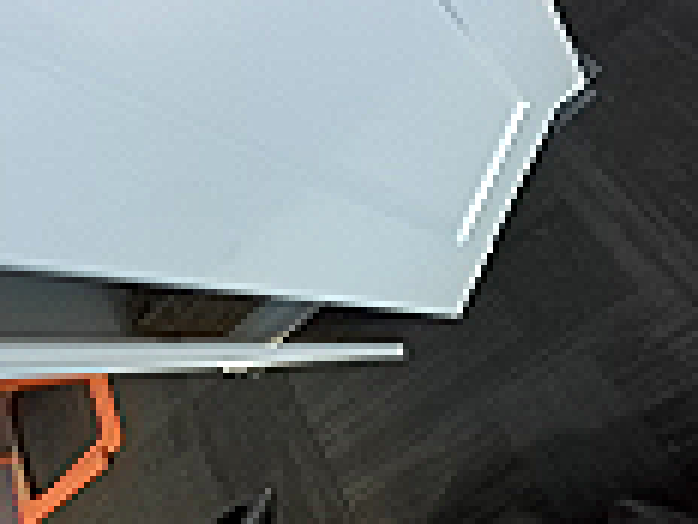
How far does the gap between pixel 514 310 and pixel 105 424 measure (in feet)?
3.424

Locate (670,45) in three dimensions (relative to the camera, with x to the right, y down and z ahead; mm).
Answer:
(461, -310, 749)

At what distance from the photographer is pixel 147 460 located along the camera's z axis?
121.6cm

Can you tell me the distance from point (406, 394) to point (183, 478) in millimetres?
581

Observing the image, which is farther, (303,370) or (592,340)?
(303,370)

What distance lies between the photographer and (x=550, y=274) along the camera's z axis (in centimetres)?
79.6

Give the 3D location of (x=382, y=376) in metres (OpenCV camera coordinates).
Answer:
(0.059, 0.202, 0.924)

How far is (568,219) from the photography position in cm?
79.3

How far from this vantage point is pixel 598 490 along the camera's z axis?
2.349ft

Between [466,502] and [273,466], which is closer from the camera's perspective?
[466,502]

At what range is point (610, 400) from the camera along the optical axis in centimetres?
72.7

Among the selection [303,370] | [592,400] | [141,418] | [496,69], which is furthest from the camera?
[141,418]

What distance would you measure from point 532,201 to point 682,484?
17.26 inches

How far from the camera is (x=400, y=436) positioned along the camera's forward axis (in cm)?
88.8

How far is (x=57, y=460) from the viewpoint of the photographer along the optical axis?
1389mm

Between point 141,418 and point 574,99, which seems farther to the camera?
point 141,418

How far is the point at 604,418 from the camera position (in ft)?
2.386

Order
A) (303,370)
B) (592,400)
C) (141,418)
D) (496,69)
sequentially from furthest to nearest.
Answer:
(141,418), (303,370), (592,400), (496,69)

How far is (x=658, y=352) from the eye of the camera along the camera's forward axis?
27.70 inches

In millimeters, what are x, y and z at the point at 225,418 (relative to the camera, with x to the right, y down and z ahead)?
(-260, 330, 1105)

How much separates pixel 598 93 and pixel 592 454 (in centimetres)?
53.3

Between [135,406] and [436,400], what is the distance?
0.781 metres

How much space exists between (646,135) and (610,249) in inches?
6.77
